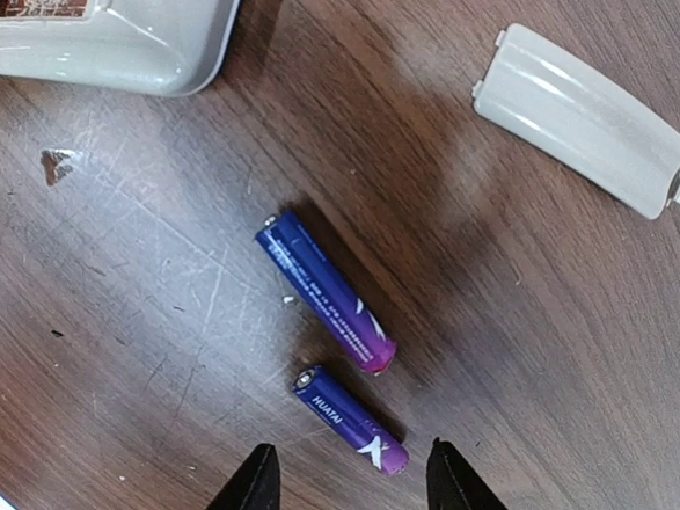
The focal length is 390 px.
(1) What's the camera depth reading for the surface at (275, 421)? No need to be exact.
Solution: 4 inches.
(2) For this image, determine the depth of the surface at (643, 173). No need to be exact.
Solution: 3 inches.
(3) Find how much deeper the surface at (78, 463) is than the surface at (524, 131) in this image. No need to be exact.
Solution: 2 inches.
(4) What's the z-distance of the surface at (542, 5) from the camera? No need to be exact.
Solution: 3 inches.
